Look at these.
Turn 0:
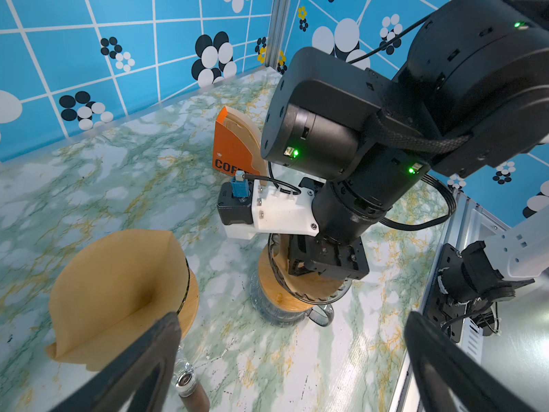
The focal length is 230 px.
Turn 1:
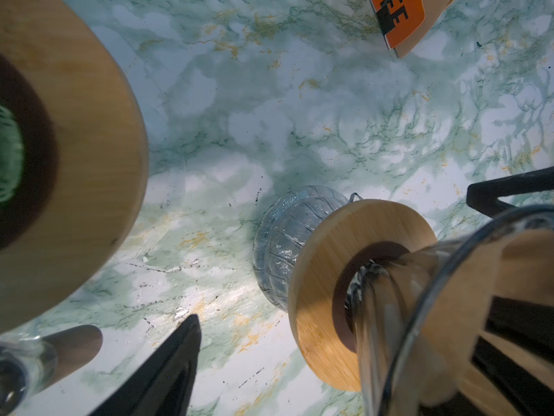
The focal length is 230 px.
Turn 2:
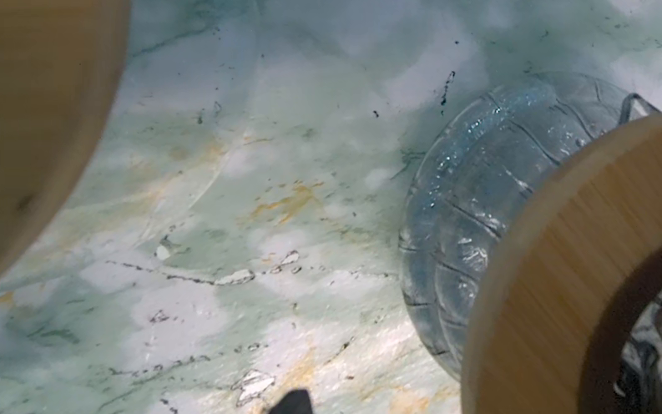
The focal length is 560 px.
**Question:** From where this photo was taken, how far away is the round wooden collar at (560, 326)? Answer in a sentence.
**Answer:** I'd estimate 3.8 inches.

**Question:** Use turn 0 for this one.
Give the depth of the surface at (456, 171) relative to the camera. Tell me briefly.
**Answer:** 5.4 inches from the camera.

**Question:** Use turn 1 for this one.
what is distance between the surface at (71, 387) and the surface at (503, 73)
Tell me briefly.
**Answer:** About 21.6 inches apart.

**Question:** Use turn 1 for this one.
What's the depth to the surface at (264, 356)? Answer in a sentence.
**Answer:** It's roughly 9.3 inches from the lens.

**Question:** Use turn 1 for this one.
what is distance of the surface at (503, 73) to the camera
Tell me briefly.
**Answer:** 11.3 inches.

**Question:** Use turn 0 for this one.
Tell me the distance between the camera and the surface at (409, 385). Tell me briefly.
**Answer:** 14.7 inches or so.

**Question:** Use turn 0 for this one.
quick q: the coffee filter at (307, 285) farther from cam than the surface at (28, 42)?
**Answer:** Nope.

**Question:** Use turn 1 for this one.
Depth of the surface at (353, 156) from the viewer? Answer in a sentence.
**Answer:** Its depth is about 9.2 inches.

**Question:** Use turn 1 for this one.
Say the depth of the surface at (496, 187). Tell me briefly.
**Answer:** Somewhere near 5.3 inches.

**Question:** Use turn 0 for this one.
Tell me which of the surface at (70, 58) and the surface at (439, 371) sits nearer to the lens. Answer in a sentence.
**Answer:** The surface at (439, 371) is the nearer one.

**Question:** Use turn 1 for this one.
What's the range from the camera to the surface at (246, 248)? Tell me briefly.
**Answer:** Roughly 8.4 inches.

